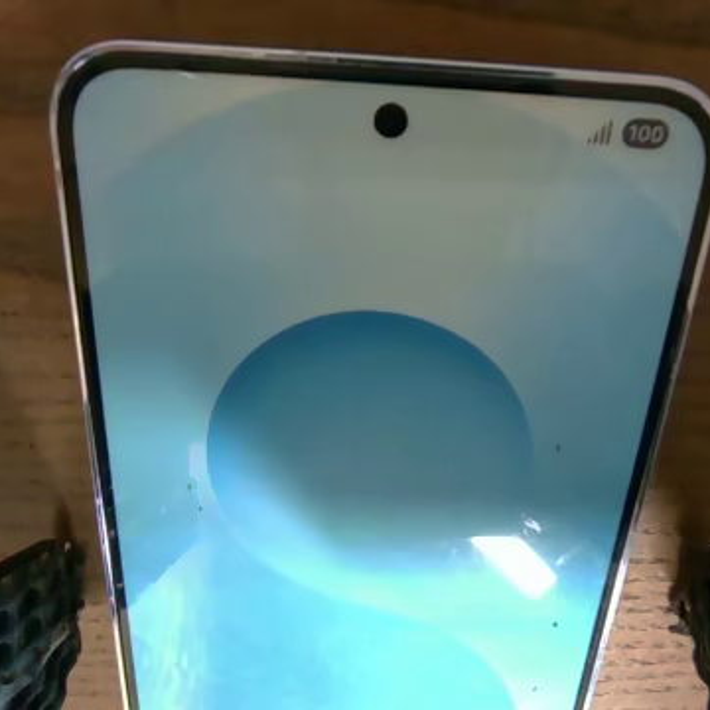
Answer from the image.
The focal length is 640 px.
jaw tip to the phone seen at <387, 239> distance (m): 0.052
